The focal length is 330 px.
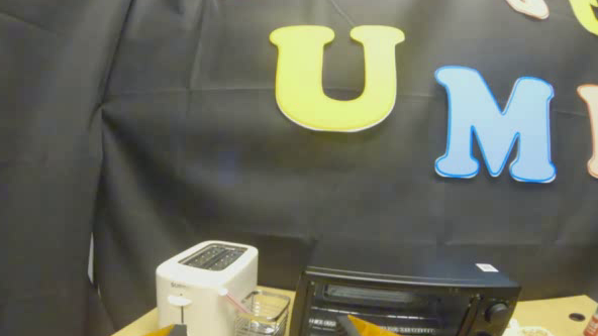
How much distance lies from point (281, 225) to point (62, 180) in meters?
0.601

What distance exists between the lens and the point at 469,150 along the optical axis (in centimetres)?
76.1

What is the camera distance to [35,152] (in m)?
0.586

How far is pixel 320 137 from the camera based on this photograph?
0.821m

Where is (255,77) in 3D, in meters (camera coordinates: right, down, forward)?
(-0.116, -0.289, 0.861)

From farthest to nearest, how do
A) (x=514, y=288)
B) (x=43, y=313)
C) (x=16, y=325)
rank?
1. (x=43, y=313)
2. (x=16, y=325)
3. (x=514, y=288)

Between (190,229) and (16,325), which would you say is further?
(190,229)

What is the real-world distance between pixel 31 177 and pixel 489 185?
114.8 cm

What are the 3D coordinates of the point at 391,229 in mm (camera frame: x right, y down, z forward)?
(241, 175, 793)

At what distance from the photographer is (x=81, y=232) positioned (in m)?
0.728

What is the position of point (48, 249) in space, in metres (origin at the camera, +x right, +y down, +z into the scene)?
(-0.623, 0.233, 0.610)

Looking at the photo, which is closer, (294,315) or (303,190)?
(294,315)

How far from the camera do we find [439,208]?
30.35 inches

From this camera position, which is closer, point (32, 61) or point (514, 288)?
point (514, 288)

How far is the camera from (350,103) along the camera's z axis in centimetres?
80.9

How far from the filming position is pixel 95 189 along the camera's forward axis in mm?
783

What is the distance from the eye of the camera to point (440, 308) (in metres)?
0.550

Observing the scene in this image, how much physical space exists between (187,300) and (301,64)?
0.702 meters

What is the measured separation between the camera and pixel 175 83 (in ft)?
2.903

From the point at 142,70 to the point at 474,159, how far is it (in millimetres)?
1013

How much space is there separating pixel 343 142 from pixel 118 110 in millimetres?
688

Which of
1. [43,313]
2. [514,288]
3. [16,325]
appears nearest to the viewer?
[514,288]

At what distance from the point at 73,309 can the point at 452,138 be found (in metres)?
1.159
